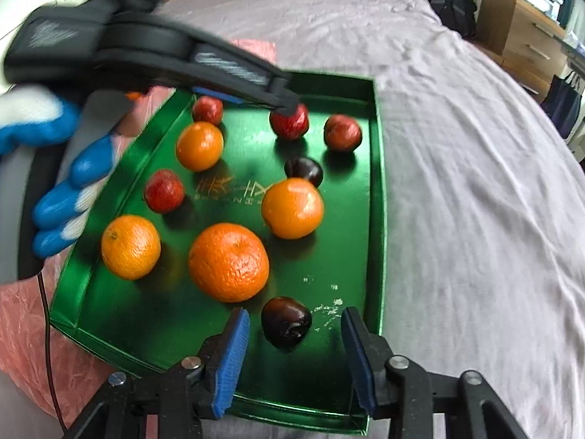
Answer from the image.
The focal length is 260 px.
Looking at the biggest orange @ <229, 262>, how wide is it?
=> I'd say 4.3 centimetres.
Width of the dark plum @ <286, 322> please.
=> About 2.6 centimetres.
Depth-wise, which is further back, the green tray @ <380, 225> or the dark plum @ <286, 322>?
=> The green tray, it's more distant.
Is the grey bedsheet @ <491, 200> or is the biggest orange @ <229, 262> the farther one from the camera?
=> The grey bedsheet sits farther back.
